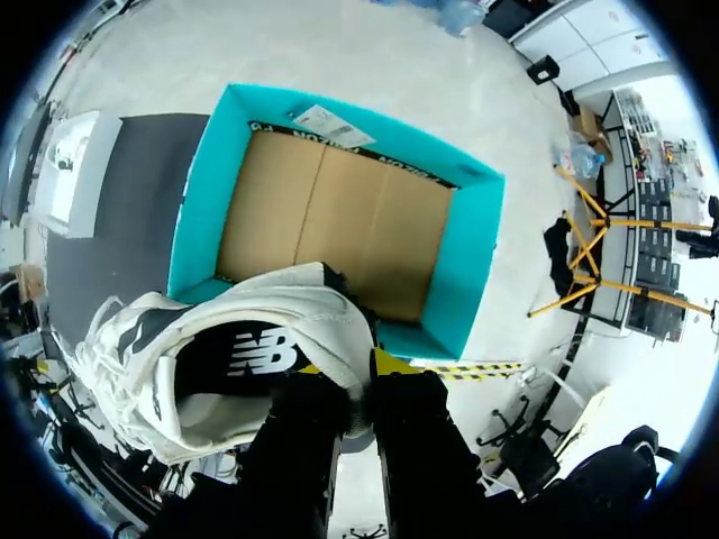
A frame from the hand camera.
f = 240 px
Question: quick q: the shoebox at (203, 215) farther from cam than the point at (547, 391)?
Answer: no

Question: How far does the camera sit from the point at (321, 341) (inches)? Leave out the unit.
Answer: 3.5

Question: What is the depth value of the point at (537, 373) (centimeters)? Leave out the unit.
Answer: 168.0

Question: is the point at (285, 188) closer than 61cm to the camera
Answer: yes

